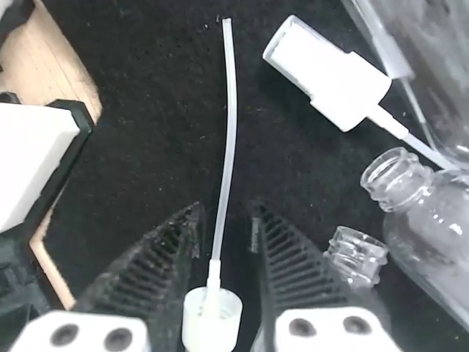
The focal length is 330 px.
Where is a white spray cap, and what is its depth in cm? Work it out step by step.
Pixel: (344, 86)
Opposite edges: (273, 36), (375, 111)
Size in pixels = √((375 - 273)² + (111 - 36)²) = 127 px
Actual size ≈ 4.4 cm
Depth = focal length × actual size / size in pixels = 330 × 4.4 / 127 = 11.4 cm
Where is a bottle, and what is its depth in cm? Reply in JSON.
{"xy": [423, 202], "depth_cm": 10.5}
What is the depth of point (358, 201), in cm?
13.5
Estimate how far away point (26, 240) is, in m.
0.143
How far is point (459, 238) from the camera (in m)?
0.100
